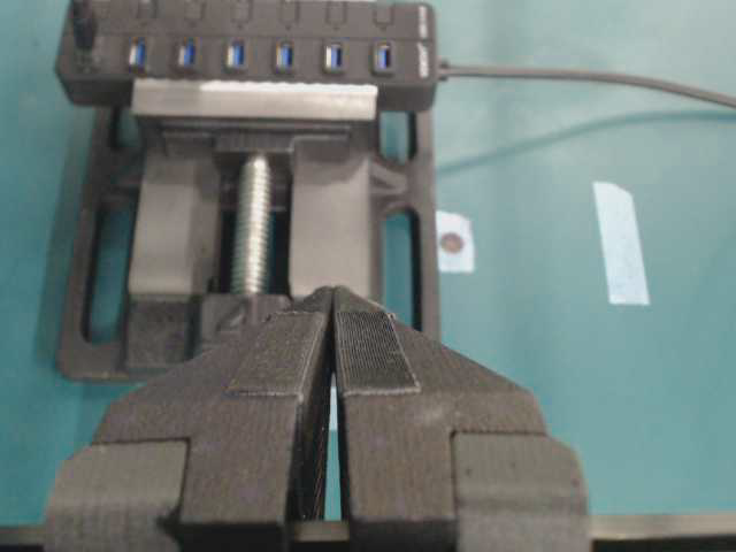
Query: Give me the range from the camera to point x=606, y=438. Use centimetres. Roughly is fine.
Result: 30 centimetres.
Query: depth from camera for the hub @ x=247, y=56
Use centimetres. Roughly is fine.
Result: 30 centimetres.
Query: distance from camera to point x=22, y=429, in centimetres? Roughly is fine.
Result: 29 centimetres.
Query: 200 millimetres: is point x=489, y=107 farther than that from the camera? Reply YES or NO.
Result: YES.
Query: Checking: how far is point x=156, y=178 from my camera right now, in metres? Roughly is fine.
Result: 0.31 metres.
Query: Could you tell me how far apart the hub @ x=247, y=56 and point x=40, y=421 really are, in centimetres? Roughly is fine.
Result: 17 centimetres.
